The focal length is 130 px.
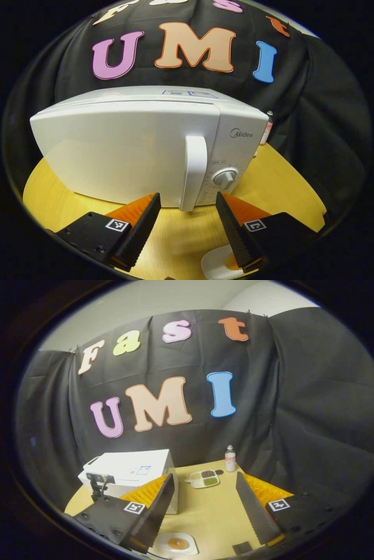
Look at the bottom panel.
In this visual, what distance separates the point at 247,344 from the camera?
624 millimetres

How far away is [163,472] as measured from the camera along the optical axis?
0.418 metres

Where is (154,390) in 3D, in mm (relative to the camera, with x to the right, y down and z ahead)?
(-194, -190, 691)

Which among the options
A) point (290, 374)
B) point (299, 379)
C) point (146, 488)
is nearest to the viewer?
point (146, 488)

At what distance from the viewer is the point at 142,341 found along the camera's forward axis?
0.625 metres

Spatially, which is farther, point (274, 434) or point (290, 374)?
point (274, 434)

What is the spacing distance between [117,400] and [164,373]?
1.155 feet

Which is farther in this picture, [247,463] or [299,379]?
[247,463]

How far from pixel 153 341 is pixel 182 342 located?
189 millimetres

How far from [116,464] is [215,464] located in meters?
0.612

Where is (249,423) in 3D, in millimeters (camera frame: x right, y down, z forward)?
(403, 23, 745)

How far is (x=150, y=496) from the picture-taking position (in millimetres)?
91

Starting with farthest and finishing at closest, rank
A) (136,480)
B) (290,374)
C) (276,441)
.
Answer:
(276,441), (290,374), (136,480)

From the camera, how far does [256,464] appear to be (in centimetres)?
82.5

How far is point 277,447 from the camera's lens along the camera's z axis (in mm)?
722

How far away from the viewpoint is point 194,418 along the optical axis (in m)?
0.736

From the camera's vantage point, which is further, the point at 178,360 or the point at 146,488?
the point at 178,360

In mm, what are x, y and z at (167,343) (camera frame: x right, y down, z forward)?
(-143, -537, 630)

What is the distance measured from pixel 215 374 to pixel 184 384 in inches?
7.46

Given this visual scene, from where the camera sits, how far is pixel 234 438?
0.765m

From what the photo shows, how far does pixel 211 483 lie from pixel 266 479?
0.639 m

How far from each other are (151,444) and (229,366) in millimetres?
735

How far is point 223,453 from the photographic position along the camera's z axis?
0.795 meters
